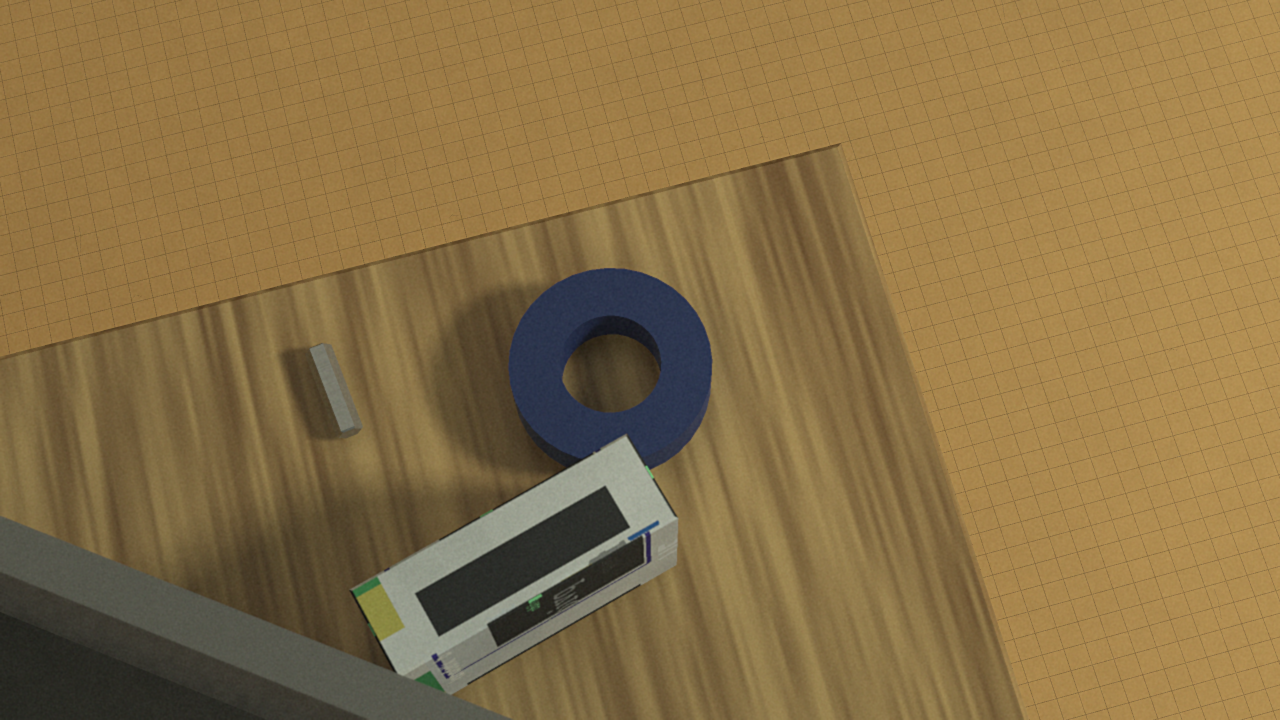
the box @ x=522, y=570 z distance from camera:
561 millimeters.
the spot at x=886, y=204 z distance from camera:
1342 millimeters.
the spot at x=227, y=309 z distance from camera:
656 millimeters.
the spot at x=346, y=270 z distance from camera:
660 millimeters.
the spot at x=377, y=579 z distance from camera:
561 millimeters.
the spot at x=90, y=377 z distance from camera:
649 millimeters.
the spot at x=1058, y=1 depth value:
1386 millimeters.
